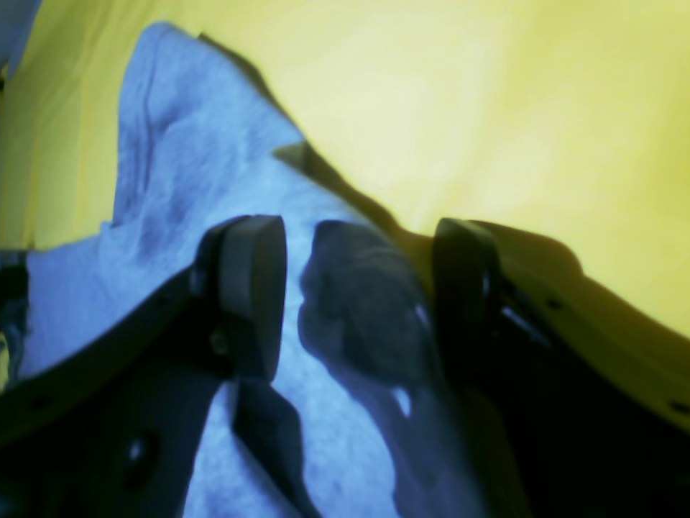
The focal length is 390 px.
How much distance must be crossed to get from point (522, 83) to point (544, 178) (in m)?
0.028

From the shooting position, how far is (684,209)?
0.083 meters

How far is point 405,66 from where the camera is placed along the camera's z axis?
132 millimetres

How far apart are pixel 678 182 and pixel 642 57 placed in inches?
1.19

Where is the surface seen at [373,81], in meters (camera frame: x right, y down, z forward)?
(0.010, -0.063, 0.140)

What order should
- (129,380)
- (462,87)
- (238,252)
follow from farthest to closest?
(462,87)
(238,252)
(129,380)

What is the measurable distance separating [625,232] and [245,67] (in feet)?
0.570

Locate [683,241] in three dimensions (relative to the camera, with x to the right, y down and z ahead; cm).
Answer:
(7.3, -0.4, 8.3)

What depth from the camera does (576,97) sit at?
0.319 feet

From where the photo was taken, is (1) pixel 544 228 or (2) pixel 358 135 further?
(2) pixel 358 135

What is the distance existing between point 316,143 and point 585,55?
93 mm

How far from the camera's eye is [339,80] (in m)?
0.151

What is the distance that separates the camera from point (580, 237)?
96 mm

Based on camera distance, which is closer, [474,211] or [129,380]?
[129,380]

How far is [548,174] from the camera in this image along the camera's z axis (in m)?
0.101

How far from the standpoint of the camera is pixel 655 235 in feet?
0.283

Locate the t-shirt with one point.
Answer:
(194,158)

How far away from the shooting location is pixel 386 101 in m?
0.136
